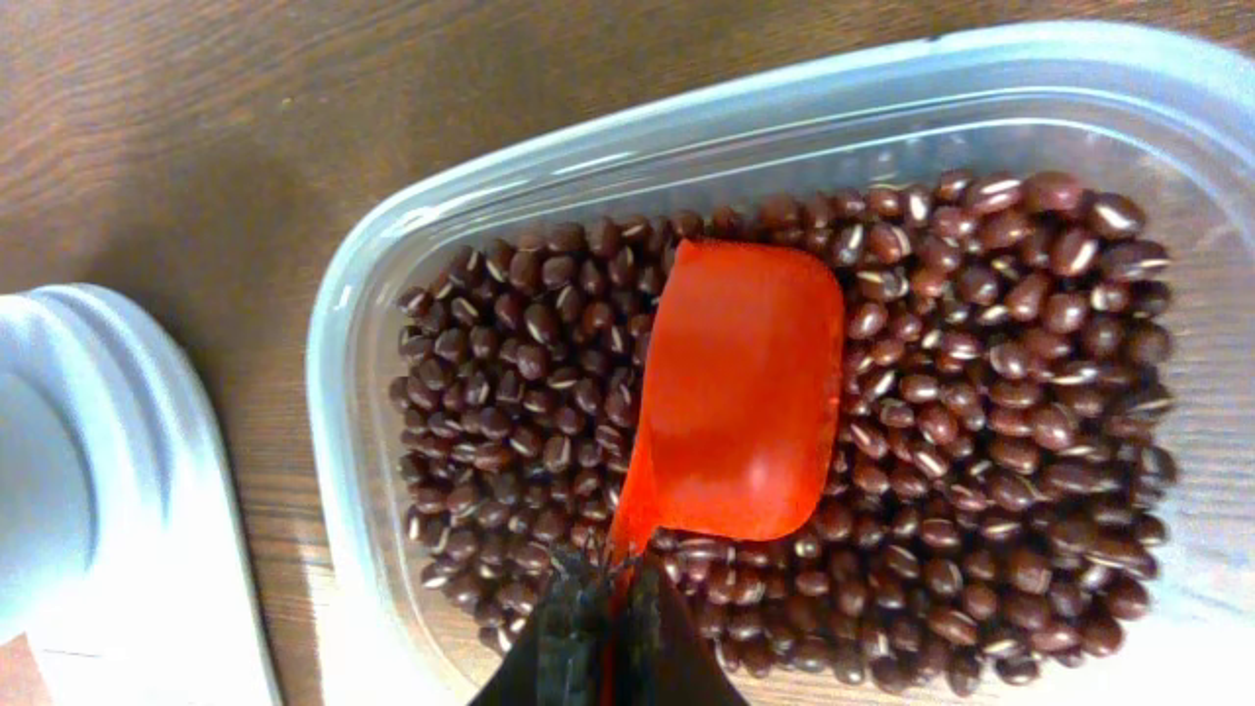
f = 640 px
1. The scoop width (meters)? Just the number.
0.033
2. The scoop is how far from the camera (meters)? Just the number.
0.103
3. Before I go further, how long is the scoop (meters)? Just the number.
0.050
